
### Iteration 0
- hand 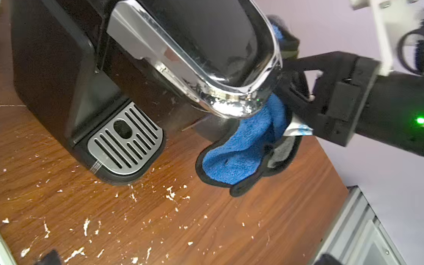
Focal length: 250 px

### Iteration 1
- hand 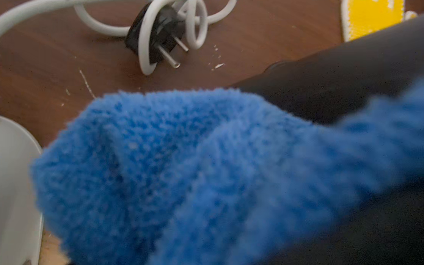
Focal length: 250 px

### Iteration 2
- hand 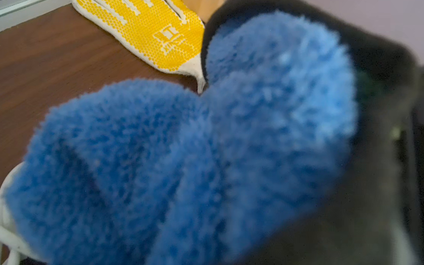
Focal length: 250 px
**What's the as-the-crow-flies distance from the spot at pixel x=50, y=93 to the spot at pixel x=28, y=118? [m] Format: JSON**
{"value_m": 0.031}

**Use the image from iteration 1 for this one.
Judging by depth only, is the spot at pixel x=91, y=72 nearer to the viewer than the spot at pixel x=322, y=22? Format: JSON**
{"value": true}

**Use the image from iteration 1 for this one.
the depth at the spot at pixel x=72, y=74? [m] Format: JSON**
{"value_m": 0.191}

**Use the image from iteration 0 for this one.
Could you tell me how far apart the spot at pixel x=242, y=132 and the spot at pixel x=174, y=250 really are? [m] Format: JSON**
{"value_m": 0.190}

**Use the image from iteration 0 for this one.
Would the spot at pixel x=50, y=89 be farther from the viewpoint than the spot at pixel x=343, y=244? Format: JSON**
{"value": false}

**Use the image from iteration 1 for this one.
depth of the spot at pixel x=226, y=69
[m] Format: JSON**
{"value_m": 0.255}

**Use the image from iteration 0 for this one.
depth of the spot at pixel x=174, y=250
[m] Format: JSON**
{"value_m": 0.350}

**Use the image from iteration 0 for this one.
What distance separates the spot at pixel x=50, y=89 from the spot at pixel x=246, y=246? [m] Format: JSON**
{"value_m": 0.346}

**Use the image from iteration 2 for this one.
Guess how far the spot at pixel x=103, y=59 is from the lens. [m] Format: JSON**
{"value_m": 0.279}

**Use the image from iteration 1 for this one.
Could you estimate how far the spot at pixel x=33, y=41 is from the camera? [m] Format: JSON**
{"value_m": 0.178}

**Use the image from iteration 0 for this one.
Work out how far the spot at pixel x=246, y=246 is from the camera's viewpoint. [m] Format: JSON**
{"value_m": 0.419}

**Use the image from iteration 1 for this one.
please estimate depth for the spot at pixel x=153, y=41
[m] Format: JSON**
{"value_m": 0.178}

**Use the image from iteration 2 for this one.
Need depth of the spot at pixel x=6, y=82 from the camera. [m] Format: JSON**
{"value_m": 0.222}

